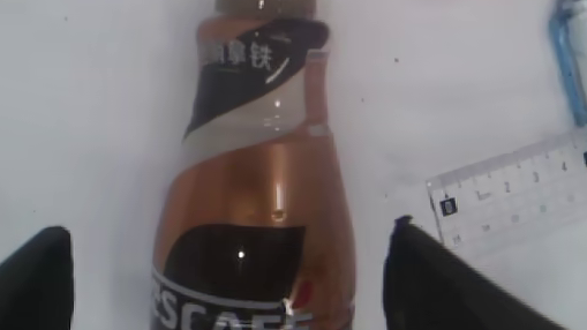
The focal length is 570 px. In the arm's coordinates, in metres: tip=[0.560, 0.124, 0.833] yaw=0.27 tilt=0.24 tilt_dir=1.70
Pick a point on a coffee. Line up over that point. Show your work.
Coffee: pixel (255, 204)
Spot straight below the gripper: (225, 237)
Error right in the image ~ 0.007 m
Error up in the image ~ 0.007 m
Image right, in the arm's axes = (cos(yaw), sin(yaw)) = (cos(0.27), sin(0.27)) = (0.964, 0.267)
Image up, in the arm's axes = (-sin(yaw), cos(yaw)) = (-0.267, 0.964)
Move = error right * image right + error up * image up = 0.007 * (0.964, 0.267) + 0.007 * (-0.267, 0.964) = (0.005, 0.009) m
New position = tip + move = (0.560, 0.124) + (0.005, 0.009) = (0.565, 0.133) m
Length of the move = sqrt(0.005**2 + 0.009**2) = 0.010 m
Lined up to begin with (within 0.02 m)? 0.010 < 0.02, so yes
